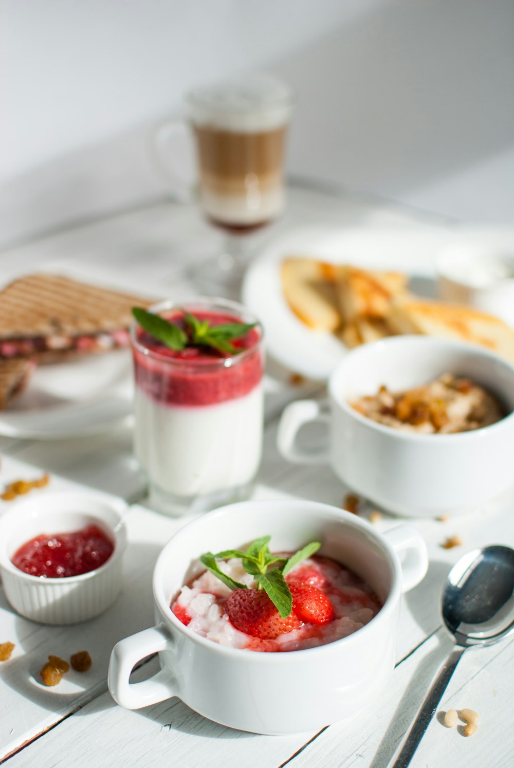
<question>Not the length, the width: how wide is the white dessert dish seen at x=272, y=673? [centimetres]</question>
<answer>10.1</answer>
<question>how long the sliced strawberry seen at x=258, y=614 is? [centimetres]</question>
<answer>3.3</answer>
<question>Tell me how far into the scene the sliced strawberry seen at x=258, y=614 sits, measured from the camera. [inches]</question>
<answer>20.3</answer>
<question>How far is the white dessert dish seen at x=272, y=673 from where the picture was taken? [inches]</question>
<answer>19.1</answer>
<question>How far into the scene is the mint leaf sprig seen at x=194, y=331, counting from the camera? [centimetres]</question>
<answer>62.7</answer>
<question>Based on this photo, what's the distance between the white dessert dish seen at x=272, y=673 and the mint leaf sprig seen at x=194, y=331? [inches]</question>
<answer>8.2</answer>
